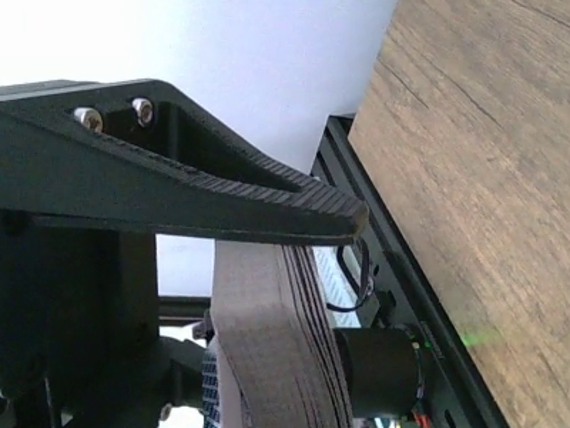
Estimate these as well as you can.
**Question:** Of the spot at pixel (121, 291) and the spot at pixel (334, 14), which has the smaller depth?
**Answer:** spot at pixel (121, 291)

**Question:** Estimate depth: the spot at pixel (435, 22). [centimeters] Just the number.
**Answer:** 42.2

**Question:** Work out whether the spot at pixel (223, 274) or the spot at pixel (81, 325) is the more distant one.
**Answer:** spot at pixel (81, 325)

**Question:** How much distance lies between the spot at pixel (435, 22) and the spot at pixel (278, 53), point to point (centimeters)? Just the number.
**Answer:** 17.8

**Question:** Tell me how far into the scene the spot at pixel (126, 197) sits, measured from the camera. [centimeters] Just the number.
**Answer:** 11.2

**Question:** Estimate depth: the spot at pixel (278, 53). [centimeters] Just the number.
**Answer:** 55.5

